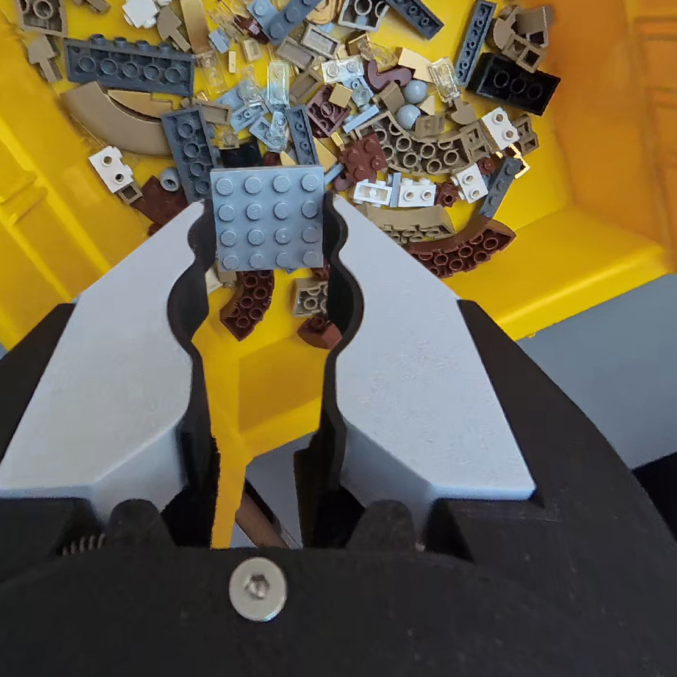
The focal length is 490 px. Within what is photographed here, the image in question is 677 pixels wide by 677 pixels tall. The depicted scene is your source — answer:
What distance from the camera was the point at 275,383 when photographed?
23.7cm

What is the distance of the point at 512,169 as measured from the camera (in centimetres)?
21.4

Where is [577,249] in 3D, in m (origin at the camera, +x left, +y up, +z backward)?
(-0.101, 0.041, -0.225)

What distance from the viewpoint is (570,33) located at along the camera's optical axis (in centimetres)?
17.9

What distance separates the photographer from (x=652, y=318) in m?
0.302

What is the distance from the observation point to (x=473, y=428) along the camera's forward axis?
7.7cm

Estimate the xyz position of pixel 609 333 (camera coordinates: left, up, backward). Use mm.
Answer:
(-148, 8, -302)

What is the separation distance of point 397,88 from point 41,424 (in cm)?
17.5

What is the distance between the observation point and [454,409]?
0.079m

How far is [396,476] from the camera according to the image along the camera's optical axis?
0.234 ft

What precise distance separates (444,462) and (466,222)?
187 mm

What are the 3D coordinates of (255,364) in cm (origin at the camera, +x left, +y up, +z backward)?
(4.3, -1.1, -25.1)

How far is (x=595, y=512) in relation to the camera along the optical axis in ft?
0.230

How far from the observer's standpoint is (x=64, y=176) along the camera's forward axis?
15.3 cm

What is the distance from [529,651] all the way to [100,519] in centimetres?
5.0
